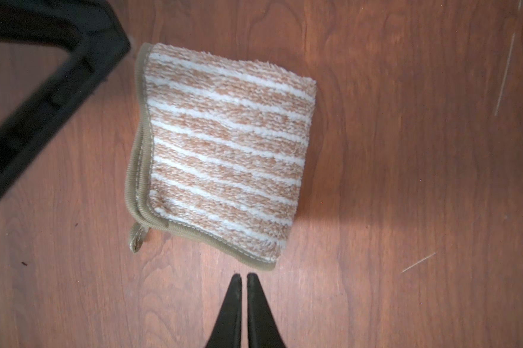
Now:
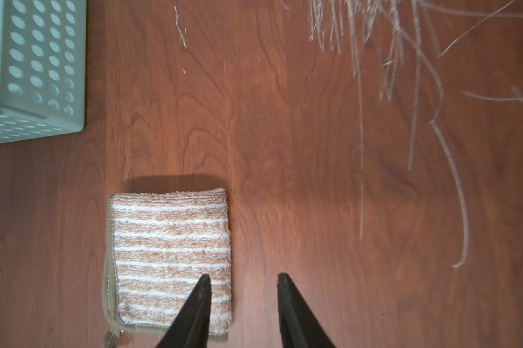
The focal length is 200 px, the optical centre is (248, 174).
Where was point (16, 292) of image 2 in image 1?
[33, 183]
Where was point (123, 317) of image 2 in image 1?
[157, 208]
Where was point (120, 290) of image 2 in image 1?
[154, 175]
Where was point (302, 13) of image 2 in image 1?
out of view
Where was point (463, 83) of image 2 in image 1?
out of view
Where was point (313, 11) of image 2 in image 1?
out of view
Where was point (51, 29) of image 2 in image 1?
out of view
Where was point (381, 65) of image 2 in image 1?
out of view
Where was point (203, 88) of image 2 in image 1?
out of view
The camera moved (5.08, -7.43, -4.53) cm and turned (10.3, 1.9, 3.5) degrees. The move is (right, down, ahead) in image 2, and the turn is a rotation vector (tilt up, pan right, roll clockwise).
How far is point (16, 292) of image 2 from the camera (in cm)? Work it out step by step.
In image 1: (33, 183)
Lens distortion: small, but non-square pixels can throw off triangulation
Depth by eye ≈ 24.0 cm
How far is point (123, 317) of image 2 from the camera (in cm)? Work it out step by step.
In image 1: (157, 208)
Lens distortion: small, but non-square pixels can throw off triangulation
Depth by eye ≈ 20.3 cm
